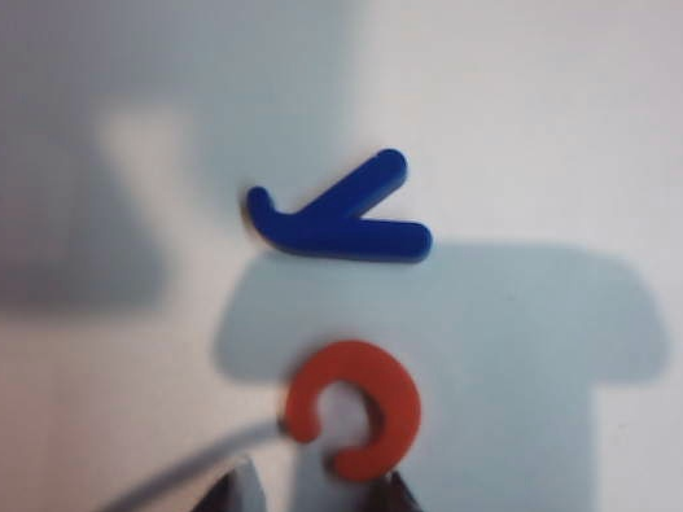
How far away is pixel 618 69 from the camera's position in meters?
0.120

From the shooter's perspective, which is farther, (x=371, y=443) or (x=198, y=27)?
(x=198, y=27)

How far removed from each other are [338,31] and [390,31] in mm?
11

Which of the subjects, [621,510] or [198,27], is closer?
[621,510]

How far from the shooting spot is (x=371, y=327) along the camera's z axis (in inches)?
4.44

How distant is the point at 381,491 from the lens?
4.20 inches

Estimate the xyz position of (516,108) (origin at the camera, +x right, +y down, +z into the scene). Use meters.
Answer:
(0.036, -0.031, 0.120)

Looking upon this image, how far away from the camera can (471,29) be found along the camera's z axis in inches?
4.89

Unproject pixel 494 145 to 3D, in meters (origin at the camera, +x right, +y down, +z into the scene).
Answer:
(0.031, -0.022, 0.119)

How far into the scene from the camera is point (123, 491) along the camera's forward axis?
11.0cm

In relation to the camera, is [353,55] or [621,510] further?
[353,55]

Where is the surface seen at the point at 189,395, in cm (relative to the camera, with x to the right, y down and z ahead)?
(-2.8, 2.6, 11.3)

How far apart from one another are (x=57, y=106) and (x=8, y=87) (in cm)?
1.2

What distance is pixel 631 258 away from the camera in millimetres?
112

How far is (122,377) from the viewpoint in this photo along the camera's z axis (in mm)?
114

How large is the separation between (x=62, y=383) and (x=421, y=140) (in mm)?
84

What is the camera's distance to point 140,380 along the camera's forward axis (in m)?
0.114

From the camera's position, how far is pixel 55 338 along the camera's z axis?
116 millimetres

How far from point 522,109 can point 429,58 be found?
0.022m

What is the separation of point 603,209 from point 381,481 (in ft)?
0.221

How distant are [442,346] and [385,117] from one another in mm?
48
